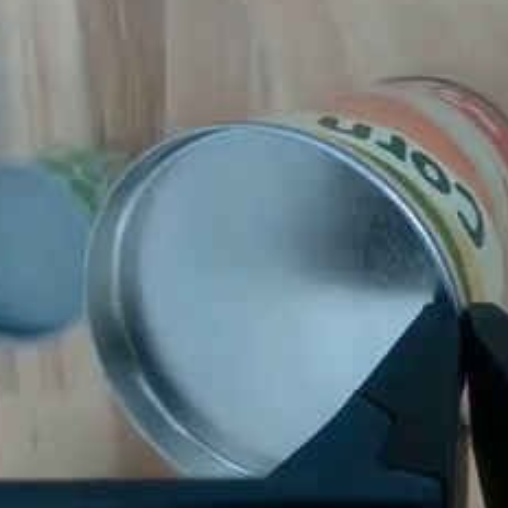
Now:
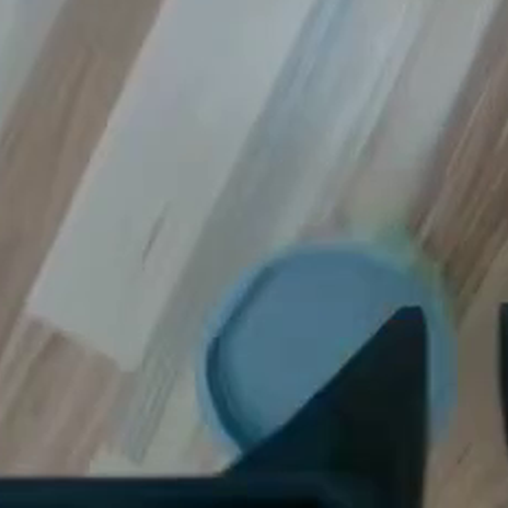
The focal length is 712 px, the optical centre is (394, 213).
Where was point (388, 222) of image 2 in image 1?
[87, 131]
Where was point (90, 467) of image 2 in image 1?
out of view
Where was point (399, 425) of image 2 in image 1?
on the gripper
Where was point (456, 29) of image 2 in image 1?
out of view
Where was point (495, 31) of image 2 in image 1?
out of view
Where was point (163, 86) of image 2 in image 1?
out of view
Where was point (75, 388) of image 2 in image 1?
out of view
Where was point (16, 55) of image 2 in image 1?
out of view
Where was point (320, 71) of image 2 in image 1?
out of view
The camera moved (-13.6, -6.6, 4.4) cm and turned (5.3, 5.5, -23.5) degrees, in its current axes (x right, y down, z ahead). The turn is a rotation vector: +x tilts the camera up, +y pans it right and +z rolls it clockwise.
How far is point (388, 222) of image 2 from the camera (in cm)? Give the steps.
In image 1: (87, 131)
Lens distortion: small
Without the rotation = (87, 131) rotated by (-5.3, -5.5, 23.5) degrees = (57, 60)
Shift in x = 57 - 388 = -331 px
Pixels from centre = 57 - 394 = -337 px
Depth = (focal length * move right - pixels from centre * move ahead) / shift = (712 * (-13.6) - (-337) * 4.4) / (-331) = (-9683.2 - (-1482.8)) / (-331) = -8200.4 / (-331) = 24.8 cm
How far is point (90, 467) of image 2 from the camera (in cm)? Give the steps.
In image 1: out of view, so can't triangulate
Depth ≈ 26.4 cm
